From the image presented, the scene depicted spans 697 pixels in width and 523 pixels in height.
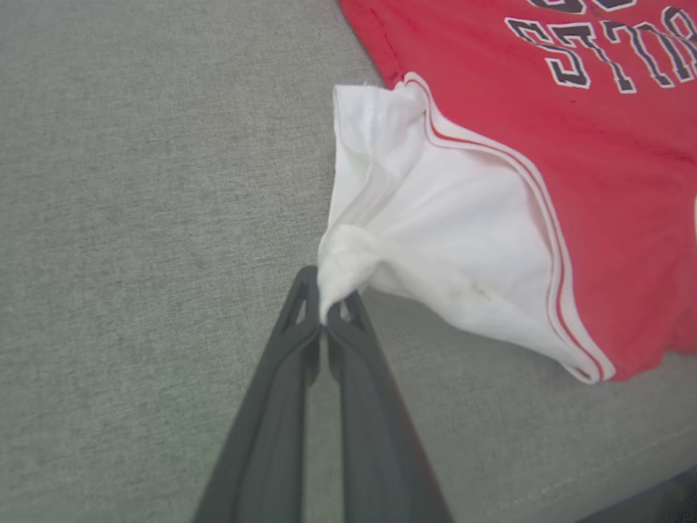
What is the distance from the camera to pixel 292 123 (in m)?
0.177

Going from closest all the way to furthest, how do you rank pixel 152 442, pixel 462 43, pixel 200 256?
1. pixel 152 442
2. pixel 200 256
3. pixel 462 43

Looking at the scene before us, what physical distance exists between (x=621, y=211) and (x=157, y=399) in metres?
0.223

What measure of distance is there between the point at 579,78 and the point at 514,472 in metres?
0.216

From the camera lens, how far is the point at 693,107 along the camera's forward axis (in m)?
0.208

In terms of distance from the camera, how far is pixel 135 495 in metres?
0.119

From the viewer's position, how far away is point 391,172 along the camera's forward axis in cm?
15.5

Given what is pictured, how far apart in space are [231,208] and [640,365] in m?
0.189

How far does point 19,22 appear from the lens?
20.4cm

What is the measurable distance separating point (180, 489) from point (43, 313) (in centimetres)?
8.5

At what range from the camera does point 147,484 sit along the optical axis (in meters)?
0.121

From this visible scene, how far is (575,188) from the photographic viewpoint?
175 millimetres

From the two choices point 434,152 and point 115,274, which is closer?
point 115,274

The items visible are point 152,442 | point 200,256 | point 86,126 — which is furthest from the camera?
point 86,126

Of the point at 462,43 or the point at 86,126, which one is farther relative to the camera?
the point at 462,43

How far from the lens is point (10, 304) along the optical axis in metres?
0.133

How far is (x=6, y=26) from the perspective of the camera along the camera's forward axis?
0.662ft

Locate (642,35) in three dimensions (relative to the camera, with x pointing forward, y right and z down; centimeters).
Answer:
(23.3, 20.2, -15.5)

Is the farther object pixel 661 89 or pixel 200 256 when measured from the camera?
pixel 661 89

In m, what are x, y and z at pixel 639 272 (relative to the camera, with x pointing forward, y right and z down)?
(0.163, 0.134, 0.005)

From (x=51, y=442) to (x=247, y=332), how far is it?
0.077 metres

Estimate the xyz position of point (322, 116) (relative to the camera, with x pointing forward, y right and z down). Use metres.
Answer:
(0.180, -0.013, -0.074)

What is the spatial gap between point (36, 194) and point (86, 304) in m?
0.061
